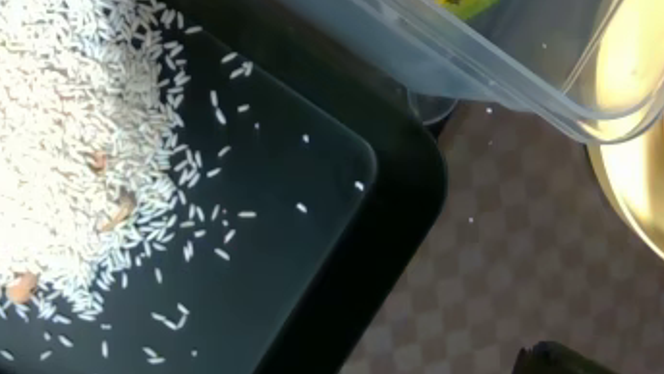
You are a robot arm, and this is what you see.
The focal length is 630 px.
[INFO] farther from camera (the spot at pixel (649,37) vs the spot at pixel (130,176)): the spot at pixel (130,176)
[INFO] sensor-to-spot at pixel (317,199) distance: 268 mm
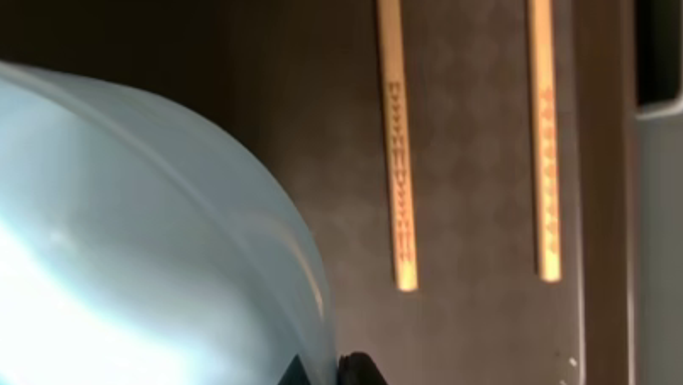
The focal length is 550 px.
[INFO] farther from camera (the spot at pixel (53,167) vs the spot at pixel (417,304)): the spot at pixel (417,304)
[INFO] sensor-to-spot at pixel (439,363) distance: 206 mm
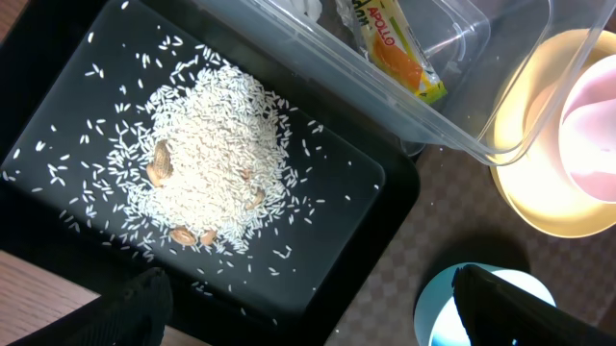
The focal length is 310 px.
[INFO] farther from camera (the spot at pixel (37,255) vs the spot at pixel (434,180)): the spot at pixel (434,180)
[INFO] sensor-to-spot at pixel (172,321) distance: 216 mm
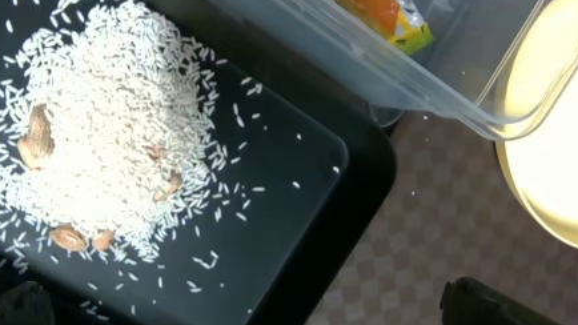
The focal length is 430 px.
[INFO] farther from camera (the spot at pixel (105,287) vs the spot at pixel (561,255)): the spot at pixel (561,255)
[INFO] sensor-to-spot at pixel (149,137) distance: 236 mm
